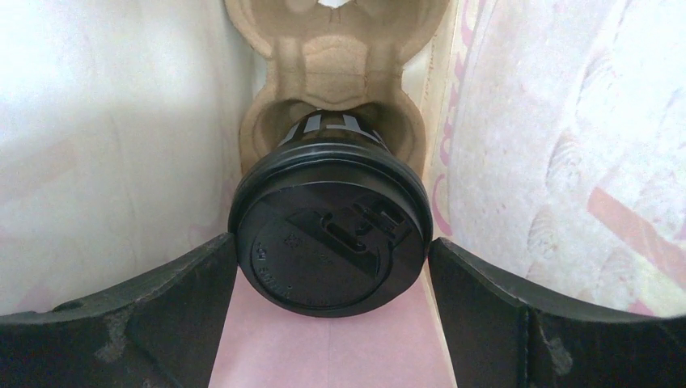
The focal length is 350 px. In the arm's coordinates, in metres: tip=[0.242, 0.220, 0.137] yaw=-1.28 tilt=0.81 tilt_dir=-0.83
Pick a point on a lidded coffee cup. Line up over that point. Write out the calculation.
Lidded coffee cup: pixel (328, 229)
Where the gripper would land: (331, 240)
Error right in the picture ≈ -0.007 m
Error up in the picture ≈ 0.014 m
Picture right, in the arm's axes = (cos(yaw), sin(yaw)) = (cos(-1.28), sin(-1.28)) = (0.287, -0.958)
Picture up, in the arm's axes = (-sin(yaw), cos(yaw)) = (0.958, 0.287)
Move = error right · picture right + error up · picture up = -0.007 · (0.287, -0.958) + 0.014 · (0.958, 0.287) = (0.011, 0.011) m
New position = tip + move = (0.242, 0.220) + (0.011, 0.011) = (0.253, 0.231) m
Length of the move = √(0.011² + 0.011²) = 0.016 m
Lined up before moving (within 0.02 m)? 0.016 < 0.02, so yes
